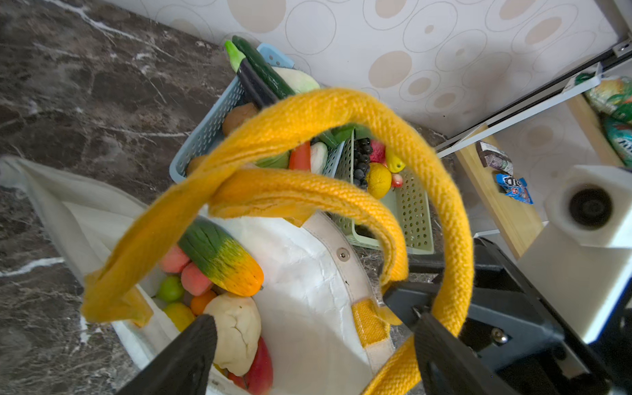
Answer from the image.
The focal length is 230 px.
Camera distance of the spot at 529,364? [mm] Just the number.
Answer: 134
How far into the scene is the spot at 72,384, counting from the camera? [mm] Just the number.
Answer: 248
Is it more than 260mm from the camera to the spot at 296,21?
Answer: yes
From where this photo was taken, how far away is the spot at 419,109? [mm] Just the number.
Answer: 708
